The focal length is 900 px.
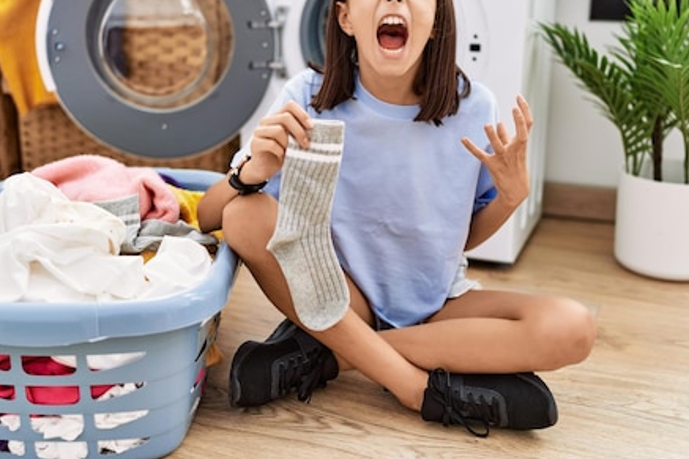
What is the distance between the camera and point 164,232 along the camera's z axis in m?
1.38

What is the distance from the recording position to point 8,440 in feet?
3.72

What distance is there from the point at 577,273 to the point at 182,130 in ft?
2.89

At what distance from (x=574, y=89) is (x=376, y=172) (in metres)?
1.08

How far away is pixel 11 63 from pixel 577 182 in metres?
1.41

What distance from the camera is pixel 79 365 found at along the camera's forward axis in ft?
3.57

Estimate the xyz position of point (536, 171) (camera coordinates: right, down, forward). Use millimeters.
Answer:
(438, -134, 2081)

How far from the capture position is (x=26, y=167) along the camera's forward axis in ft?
7.45

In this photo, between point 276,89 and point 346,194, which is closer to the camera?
point 346,194

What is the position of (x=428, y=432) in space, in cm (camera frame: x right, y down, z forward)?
(11, 28, 126)

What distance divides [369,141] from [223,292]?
0.33 m

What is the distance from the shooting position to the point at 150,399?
113cm

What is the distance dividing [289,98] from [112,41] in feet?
2.57

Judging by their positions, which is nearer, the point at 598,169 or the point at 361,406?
the point at 361,406

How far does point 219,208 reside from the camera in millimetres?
1336

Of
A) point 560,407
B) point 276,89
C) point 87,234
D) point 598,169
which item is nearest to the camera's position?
point 87,234

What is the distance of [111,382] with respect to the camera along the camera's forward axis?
110 cm

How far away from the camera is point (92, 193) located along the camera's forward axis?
4.74 ft

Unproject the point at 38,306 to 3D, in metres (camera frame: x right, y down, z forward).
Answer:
(-0.35, 0.09, 1.03)

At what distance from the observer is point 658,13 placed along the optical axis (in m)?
1.67

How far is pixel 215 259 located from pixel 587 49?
96 cm

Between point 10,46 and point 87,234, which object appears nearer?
point 87,234

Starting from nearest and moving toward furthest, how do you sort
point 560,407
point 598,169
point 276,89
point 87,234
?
1. point 87,234
2. point 560,407
3. point 276,89
4. point 598,169
